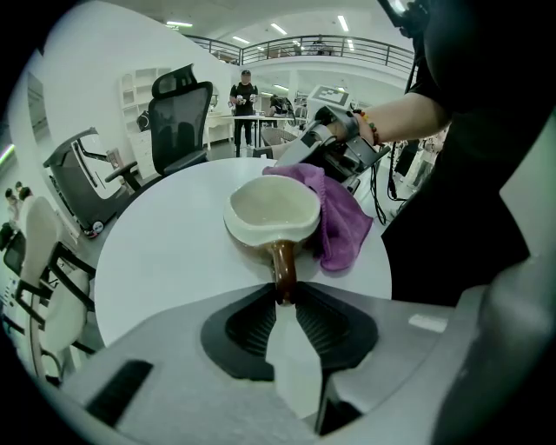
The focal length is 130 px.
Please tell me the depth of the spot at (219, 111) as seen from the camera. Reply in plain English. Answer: 245.5 cm or so.
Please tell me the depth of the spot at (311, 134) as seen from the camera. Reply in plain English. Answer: 16.4 cm or so.
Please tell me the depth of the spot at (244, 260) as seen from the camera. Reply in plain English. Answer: 15.7 cm or so.
